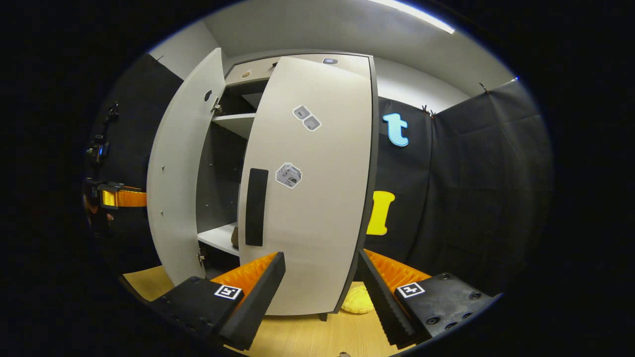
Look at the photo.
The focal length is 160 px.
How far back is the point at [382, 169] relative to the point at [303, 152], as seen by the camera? 71.9 centimeters.
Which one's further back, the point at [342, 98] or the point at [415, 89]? The point at [415, 89].
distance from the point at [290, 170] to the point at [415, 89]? 167.0 centimeters.
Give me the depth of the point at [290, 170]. 33.0 centimeters.
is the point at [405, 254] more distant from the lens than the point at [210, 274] Yep.
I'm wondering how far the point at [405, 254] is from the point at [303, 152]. 120.8 centimeters.
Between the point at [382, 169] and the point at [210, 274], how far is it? 120.2 centimeters.
